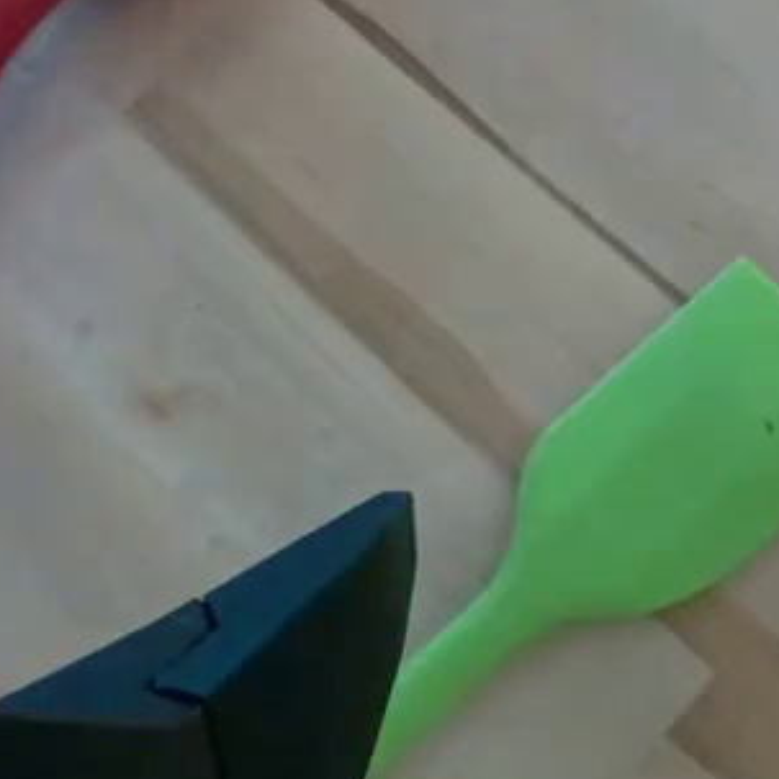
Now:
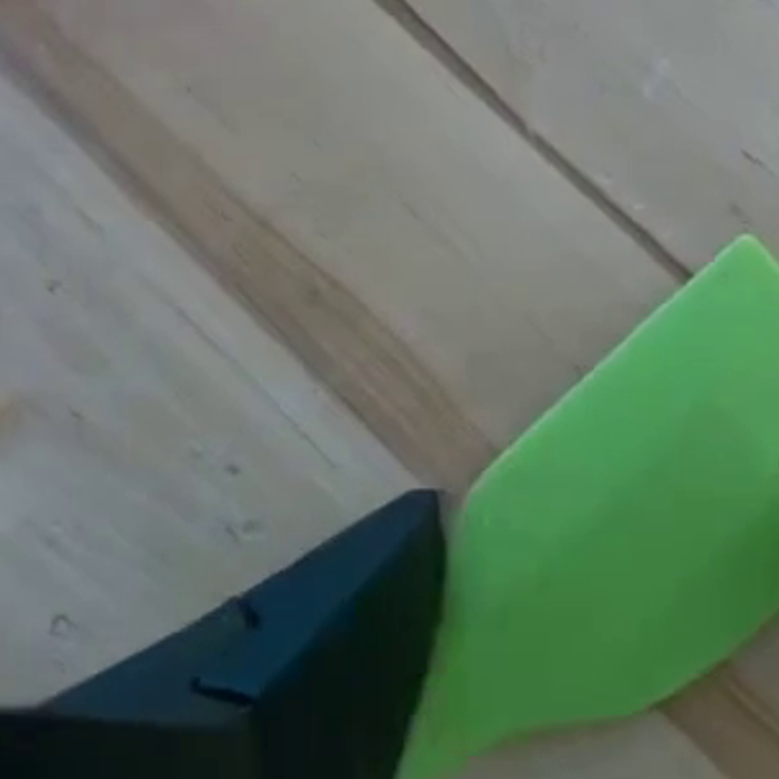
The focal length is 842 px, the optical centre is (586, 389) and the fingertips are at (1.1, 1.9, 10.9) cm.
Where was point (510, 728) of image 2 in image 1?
[558, 615]
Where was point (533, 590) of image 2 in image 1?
[576, 518]
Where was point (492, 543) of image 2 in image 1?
[542, 488]
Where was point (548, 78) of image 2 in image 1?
[551, 135]
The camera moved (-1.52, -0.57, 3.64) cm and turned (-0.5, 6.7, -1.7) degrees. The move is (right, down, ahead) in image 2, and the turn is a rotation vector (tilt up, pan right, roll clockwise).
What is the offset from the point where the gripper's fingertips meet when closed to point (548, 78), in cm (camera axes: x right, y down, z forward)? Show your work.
Same point in image 1: (551, 135)
Lens distortion: small
Corrected for the turn = (551, 135) rotated by (0.5, -6.7, 1.7) degrees = (459, 122)
Disparity in x = 459 - 548 = -89 px
Pixels from centre = 459 - 586 = -127 px
Depth = (focal length * move right - pixels from centre * move ahead) / disparity = (842 * (-1.52) - (-127) * 3.64) / (-89) = (-1279.84 - (-462.28)) / (-89) = -817.56 / (-89) = 9.2 cm
Right of the camera = (x - centre x) * depth / focal length = (548 - 586) * 9.2 / 842 = -0.4 cm
Down from the camera = (y - centre y) * depth / focal length = (78 - 389) * 9.2 / 842 = -3.4 cm
Offset = (right, down, depth) - fingertips = (-0.4, -3.4, 9.2) - (1.1, 1.9, 10.9) = (-1.5, -5.3, -1.7) cm
Would the fingertips close on that exact spot? no
